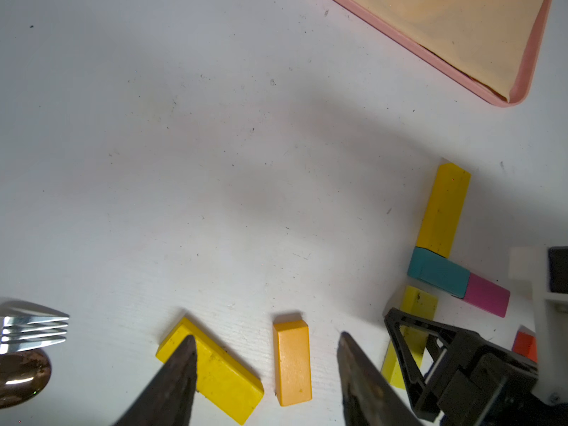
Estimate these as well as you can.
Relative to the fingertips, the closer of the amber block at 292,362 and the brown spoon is the amber block.
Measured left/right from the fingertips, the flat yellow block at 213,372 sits 0.041 m left.
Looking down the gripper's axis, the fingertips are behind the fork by 0.056 m.
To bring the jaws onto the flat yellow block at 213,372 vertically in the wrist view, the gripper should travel 0.106 m down.
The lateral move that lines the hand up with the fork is 0.172 m left.
